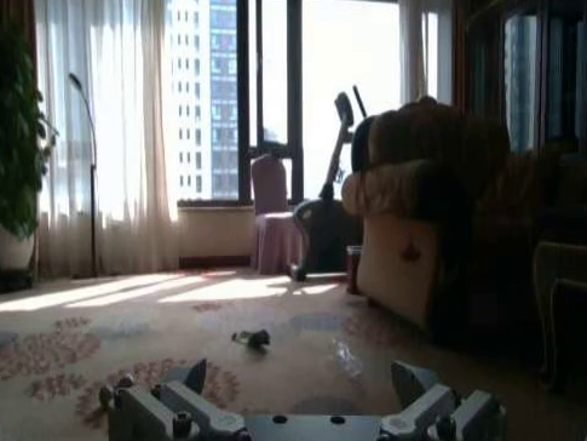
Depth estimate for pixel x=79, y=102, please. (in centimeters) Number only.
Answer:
372
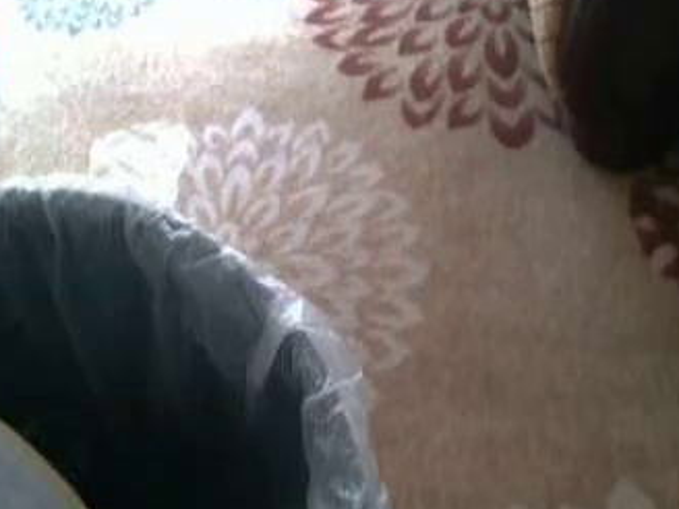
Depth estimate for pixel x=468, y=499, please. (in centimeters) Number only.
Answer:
57
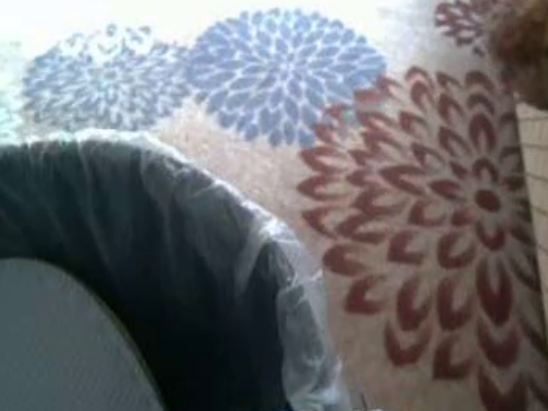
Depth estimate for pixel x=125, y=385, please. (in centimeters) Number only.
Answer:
23
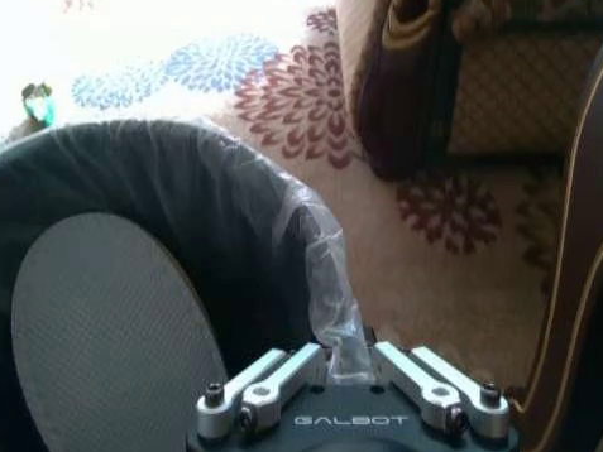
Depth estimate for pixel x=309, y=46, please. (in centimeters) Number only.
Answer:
135
